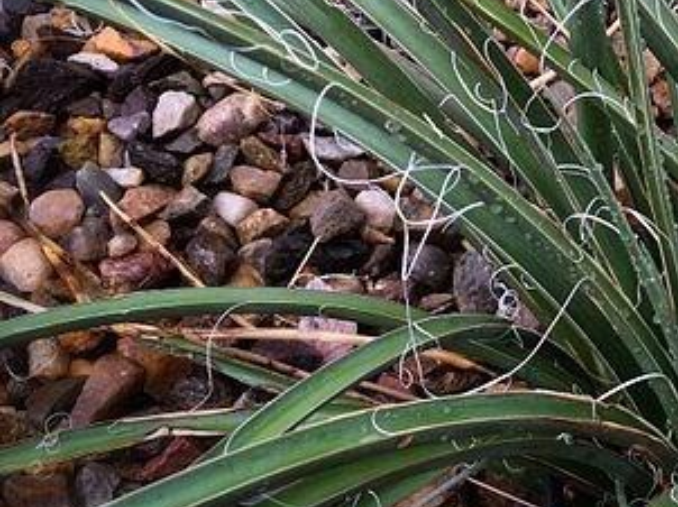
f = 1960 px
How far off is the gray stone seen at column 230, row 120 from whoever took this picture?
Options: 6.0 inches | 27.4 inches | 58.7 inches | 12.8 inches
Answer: 27.4 inches
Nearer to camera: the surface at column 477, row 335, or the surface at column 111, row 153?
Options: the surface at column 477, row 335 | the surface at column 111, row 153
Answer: the surface at column 477, row 335
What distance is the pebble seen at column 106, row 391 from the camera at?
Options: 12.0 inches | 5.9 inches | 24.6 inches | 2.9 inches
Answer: 24.6 inches
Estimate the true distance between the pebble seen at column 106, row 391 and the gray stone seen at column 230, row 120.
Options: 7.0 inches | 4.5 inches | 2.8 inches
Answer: 4.5 inches
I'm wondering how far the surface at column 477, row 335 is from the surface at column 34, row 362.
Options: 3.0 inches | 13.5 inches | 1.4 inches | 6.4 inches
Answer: 6.4 inches
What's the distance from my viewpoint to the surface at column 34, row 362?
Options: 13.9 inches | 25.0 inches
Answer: 25.0 inches
